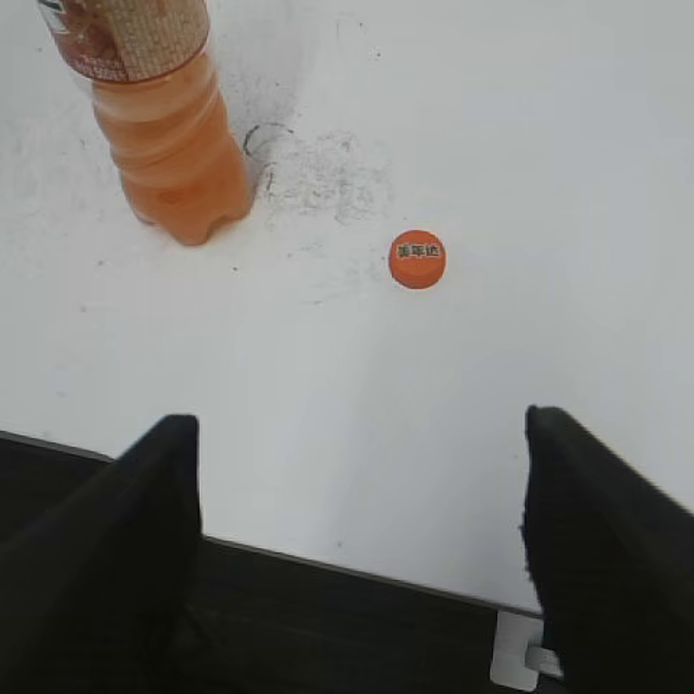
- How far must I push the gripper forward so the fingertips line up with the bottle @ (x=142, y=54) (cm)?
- 17.8 cm
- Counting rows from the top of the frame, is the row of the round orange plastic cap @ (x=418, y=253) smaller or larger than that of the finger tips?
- Smaller
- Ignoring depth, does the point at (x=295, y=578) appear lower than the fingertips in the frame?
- Yes
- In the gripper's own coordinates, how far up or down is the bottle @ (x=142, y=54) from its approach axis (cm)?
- Up: 5.4 cm
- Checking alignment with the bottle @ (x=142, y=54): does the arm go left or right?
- Left
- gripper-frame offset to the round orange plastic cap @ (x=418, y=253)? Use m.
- Right: 0.031 m / down: 0.044 m / forward: 0.237 m
